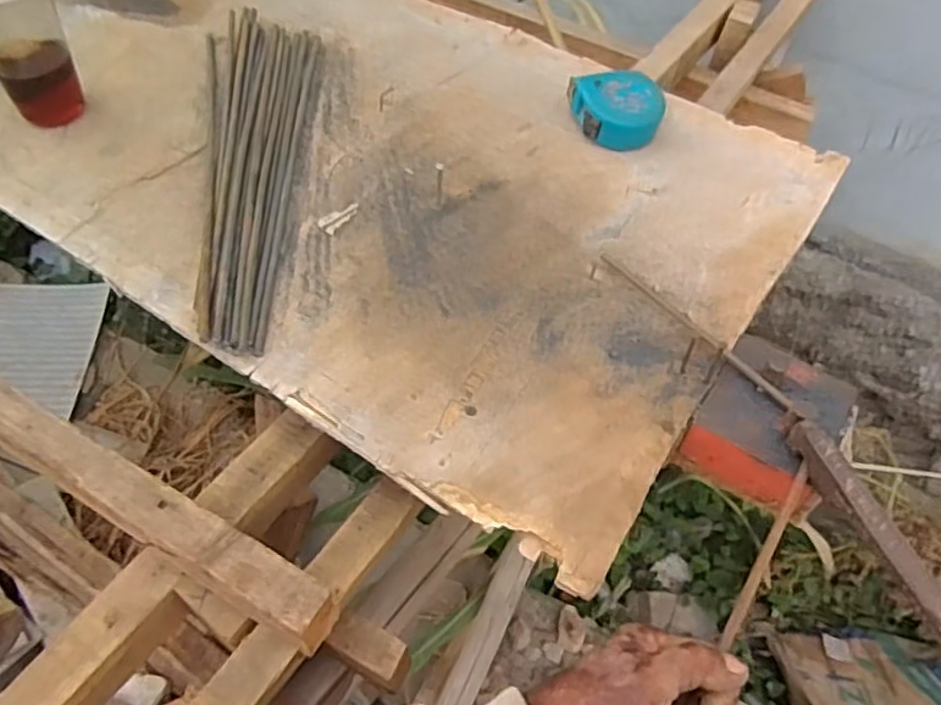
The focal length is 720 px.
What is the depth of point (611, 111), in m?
0.677
